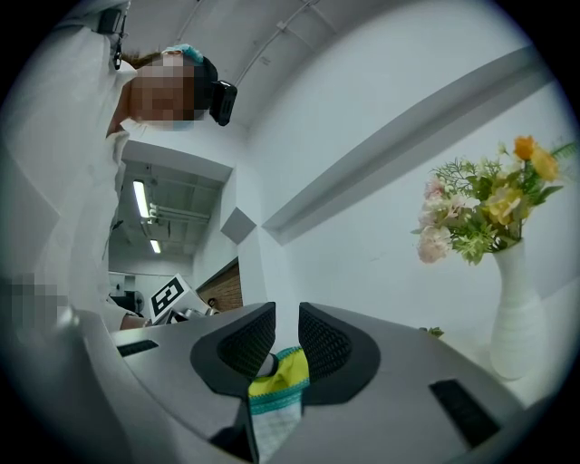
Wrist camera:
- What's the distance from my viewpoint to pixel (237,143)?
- Roughly 1.249 m.
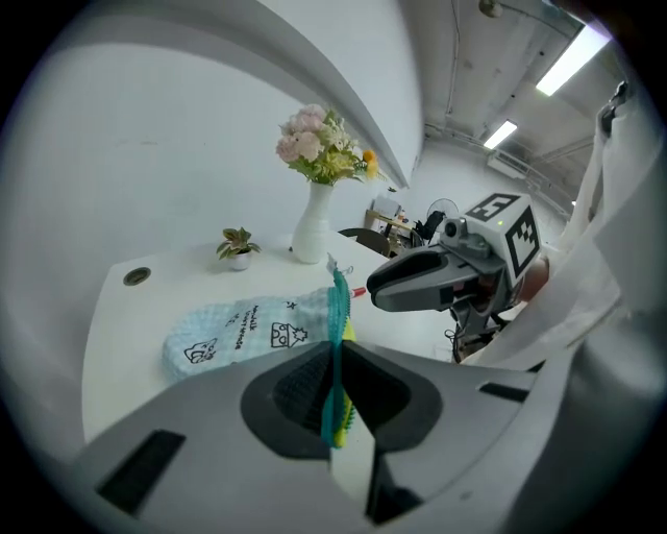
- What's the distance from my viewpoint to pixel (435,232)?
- Roughly 3.873 m.
